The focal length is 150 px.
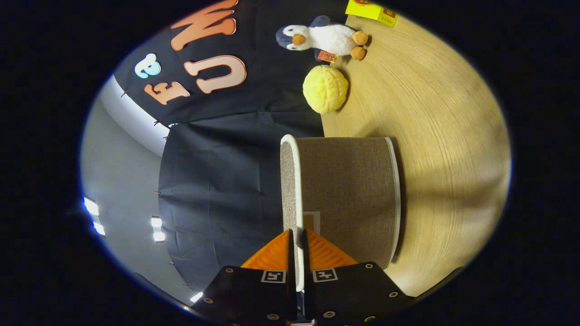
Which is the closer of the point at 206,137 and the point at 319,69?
the point at 319,69

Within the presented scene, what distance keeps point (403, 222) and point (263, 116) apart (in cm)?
99.3

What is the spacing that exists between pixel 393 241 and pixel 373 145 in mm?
179

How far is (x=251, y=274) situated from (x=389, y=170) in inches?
8.65

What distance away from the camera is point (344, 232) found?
165 mm

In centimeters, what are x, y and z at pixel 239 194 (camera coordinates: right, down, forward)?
(-34.5, 19.0, 89.1)

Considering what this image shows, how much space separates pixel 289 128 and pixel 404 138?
0.80 meters

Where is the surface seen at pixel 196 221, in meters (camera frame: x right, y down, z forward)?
(-0.704, 0.439, 0.851)

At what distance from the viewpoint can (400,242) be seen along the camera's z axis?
20.1cm

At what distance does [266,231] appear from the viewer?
2.732ft

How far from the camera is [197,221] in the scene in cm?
85.2

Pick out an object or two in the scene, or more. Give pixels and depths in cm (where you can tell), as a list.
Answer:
- storage box lid (297, 181)
- yellow knobbly ball (325, 88): 33.2 cm
- yellow carton (372, 9)
- wooden table (444, 149)
- plush penguin (324, 38)

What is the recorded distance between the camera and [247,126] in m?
0.96

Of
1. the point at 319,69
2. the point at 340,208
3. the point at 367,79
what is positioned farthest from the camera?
the point at 319,69

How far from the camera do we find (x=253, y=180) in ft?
2.98

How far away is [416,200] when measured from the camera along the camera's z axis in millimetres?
184

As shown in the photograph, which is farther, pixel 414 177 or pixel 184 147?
pixel 184 147

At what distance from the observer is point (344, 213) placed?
16.9cm
